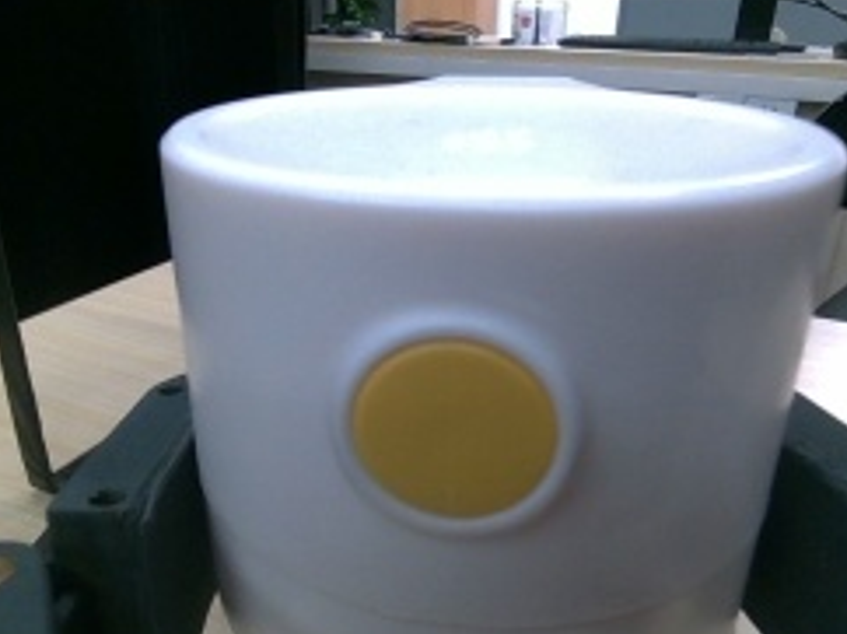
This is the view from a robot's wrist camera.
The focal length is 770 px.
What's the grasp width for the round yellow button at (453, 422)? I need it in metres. Approximately 0.016 metres
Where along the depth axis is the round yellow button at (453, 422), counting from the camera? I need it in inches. Approximately 2.3 inches
